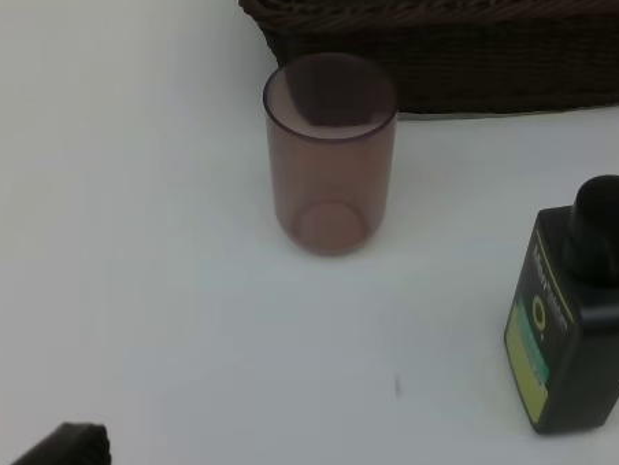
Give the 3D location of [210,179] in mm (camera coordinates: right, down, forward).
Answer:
(-61, -33, 511)

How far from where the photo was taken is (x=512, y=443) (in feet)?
1.30

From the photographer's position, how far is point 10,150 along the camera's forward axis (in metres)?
0.53

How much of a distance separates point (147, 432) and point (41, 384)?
0.06 meters

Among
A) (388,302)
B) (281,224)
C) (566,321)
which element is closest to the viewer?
(566,321)

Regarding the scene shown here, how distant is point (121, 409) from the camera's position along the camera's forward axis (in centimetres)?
41.1

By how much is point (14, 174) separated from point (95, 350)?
0.463ft

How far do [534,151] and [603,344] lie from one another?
22.0cm

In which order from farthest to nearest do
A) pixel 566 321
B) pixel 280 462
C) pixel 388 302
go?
pixel 388 302 → pixel 280 462 → pixel 566 321

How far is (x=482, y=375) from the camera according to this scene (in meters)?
0.42

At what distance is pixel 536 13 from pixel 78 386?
12.35 inches

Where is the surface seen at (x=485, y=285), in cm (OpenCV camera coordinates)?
(9.8, 3.0, 45.9)

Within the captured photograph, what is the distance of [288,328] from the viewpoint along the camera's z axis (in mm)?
441

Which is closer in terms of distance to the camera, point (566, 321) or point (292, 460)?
point (566, 321)

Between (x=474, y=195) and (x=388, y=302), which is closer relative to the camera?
(x=388, y=302)

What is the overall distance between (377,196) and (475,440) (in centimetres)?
13.7

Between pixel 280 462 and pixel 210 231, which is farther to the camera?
pixel 210 231

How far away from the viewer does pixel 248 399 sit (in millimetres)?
414

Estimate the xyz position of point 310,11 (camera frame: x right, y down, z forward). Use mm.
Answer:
(1, -121, 458)

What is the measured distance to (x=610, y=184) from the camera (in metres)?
0.32

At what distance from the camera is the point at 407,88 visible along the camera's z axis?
1.693ft

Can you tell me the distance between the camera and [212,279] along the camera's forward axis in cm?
46.2
